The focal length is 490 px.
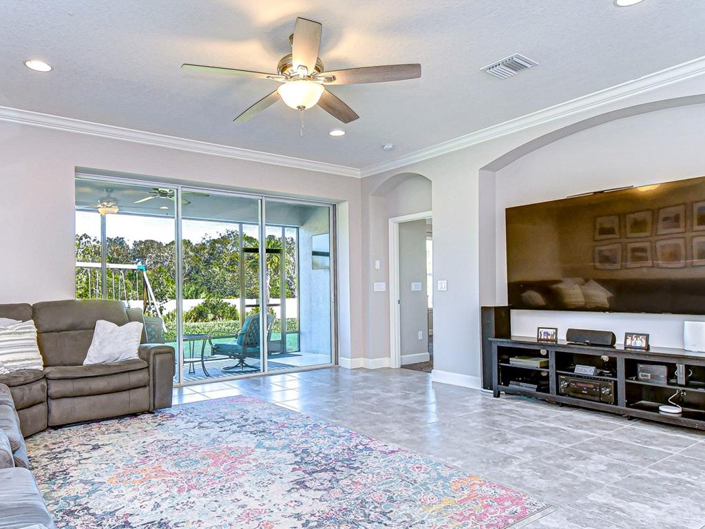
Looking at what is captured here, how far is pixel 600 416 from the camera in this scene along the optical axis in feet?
14.3

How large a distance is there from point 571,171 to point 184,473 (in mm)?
4382

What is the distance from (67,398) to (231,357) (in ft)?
8.01

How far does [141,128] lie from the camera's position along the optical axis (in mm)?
4705

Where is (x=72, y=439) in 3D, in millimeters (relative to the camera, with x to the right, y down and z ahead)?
(-2048, 1281, 3307)

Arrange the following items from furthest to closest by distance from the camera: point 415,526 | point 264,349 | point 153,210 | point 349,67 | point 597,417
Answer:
point 264,349, point 153,210, point 597,417, point 349,67, point 415,526

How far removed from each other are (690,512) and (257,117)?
4.09 metres

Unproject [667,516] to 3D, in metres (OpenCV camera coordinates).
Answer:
(1.46, 1.19, 2.48)

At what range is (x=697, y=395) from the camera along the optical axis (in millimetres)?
3972

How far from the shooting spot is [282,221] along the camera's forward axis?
6.45 metres

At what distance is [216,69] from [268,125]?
6.19 ft

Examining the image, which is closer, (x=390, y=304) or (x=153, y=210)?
(x=153, y=210)

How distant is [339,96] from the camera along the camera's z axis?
407 cm

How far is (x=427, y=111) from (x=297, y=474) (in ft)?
10.9

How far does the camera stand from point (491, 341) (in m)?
5.10

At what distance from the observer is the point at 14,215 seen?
4.15 m

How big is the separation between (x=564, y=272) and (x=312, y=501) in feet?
11.2

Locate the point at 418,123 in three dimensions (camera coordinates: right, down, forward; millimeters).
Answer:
(613, -1377, 4938)

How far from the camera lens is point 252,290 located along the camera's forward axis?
6.05m

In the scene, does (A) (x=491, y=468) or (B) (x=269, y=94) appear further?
(B) (x=269, y=94)

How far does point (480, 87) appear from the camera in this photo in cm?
415

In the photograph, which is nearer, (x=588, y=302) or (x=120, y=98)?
(x=120, y=98)

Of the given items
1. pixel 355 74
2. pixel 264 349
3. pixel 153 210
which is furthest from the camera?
pixel 264 349
